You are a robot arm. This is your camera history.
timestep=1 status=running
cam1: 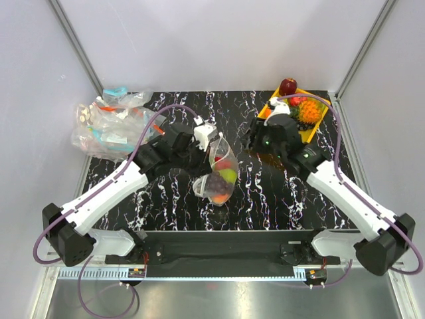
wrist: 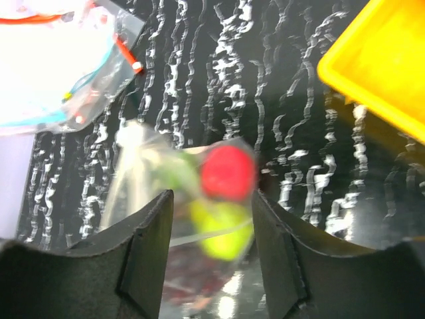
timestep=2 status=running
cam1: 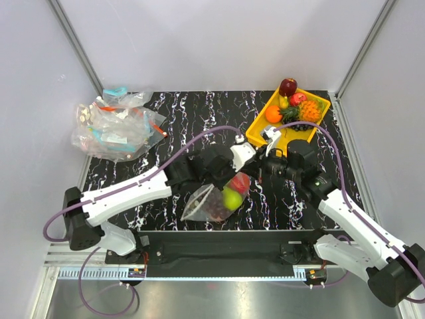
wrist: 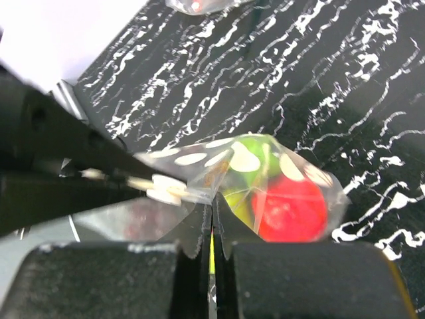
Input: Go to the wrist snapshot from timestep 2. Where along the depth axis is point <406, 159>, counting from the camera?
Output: Approximately 30.4 centimetres.
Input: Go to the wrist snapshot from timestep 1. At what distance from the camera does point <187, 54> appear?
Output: Depth: 48.2 centimetres.
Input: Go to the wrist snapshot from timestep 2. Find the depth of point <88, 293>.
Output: Around 3.0 centimetres.
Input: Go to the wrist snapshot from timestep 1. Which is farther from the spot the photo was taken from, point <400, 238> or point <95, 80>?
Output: Looks like point <95, 80>.
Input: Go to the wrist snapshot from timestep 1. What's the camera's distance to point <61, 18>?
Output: Maybe 60.3 centimetres.
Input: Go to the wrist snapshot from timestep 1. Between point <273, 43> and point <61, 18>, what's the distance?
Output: Around 51.3 centimetres, point to point.
